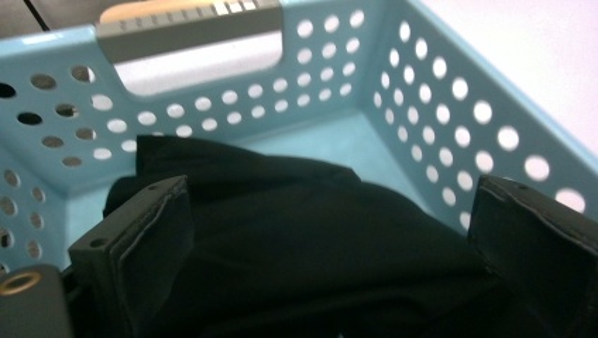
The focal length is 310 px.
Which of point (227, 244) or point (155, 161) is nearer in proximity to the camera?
point (227, 244)

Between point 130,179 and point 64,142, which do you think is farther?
point 130,179

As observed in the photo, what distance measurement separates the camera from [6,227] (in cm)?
12.4

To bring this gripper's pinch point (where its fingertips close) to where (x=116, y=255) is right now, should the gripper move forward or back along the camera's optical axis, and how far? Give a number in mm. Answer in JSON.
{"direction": "back", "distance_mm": 54}

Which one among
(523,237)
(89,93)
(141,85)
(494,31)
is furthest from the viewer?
(494,31)

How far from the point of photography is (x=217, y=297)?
124mm

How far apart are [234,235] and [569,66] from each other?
313mm

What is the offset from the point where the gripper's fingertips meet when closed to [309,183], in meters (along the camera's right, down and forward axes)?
(-0.004, 0.001, 0.060)

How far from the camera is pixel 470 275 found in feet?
0.439

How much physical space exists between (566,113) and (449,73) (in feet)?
0.543

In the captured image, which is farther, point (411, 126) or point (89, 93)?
point (411, 126)

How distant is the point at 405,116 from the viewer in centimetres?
17.3

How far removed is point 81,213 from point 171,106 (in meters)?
0.078

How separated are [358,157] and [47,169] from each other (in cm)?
17.1

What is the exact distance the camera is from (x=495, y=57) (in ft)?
0.868

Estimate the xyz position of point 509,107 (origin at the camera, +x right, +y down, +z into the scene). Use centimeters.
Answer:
(8.0, -2.4, 11.6)

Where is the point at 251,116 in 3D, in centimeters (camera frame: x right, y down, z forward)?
(-2.8, -3.2, 18.4)

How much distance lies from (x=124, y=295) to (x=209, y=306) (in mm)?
68

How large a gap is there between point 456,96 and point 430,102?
1.6 centimetres

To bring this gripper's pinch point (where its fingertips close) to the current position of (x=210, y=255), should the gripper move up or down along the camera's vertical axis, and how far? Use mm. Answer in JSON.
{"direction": "down", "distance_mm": 32}

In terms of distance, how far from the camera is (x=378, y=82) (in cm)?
18.7

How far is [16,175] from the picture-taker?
138 mm

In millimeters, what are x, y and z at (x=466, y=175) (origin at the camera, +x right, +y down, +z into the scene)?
(79, 3, 144)

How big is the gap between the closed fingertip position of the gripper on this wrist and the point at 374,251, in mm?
52

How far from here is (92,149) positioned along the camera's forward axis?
0.157 m

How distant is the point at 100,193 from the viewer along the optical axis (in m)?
0.172

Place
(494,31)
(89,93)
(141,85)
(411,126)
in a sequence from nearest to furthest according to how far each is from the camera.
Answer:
(89,93)
(411,126)
(141,85)
(494,31)
